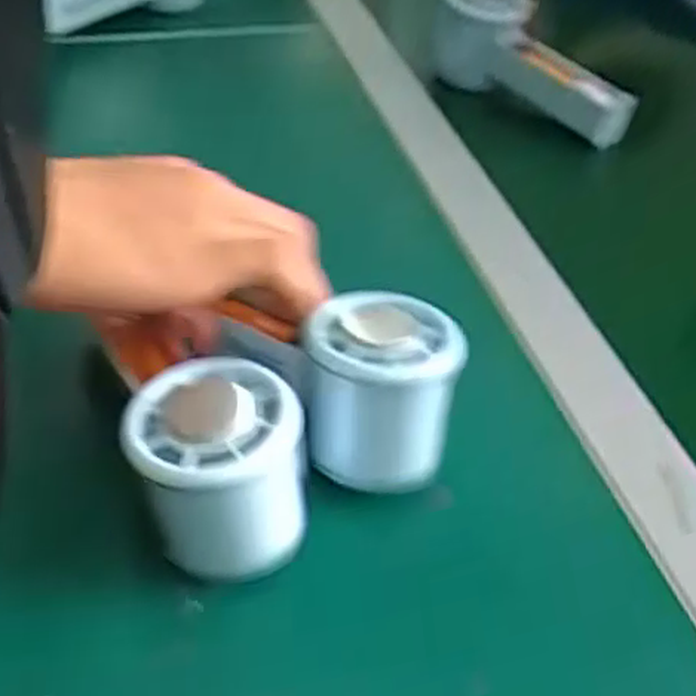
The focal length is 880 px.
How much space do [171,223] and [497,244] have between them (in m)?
0.40

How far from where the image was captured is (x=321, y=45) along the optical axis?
622mm

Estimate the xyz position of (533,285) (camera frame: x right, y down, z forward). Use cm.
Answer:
(14.8, -5.0, 69.6)

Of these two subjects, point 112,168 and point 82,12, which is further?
point 82,12

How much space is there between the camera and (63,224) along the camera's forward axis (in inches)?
11.09

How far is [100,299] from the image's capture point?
0.30 metres

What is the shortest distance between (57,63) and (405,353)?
46.1 centimetres

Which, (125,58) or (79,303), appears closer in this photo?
(79,303)

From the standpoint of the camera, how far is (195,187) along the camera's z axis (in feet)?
1.05

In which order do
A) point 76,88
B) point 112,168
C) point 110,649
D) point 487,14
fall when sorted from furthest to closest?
1. point 76,88
2. point 487,14
3. point 112,168
4. point 110,649

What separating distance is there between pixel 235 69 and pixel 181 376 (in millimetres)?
405

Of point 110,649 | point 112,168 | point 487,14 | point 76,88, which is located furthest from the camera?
point 76,88

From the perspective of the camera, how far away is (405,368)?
0.30 m

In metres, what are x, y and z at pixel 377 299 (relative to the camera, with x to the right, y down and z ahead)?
(0.012, -0.019, 0.342)

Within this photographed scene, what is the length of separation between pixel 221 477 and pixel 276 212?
0.12 m

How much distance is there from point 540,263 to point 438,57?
0.18m

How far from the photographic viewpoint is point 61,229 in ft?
0.92

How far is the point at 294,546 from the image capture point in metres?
0.31

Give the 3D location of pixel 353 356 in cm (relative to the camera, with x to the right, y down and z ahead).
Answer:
(0.2, 0.3, 30.9)

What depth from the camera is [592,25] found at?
0.96 metres

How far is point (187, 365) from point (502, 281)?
1.386ft

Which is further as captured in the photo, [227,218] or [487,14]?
[487,14]

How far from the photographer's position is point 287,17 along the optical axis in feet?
2.08
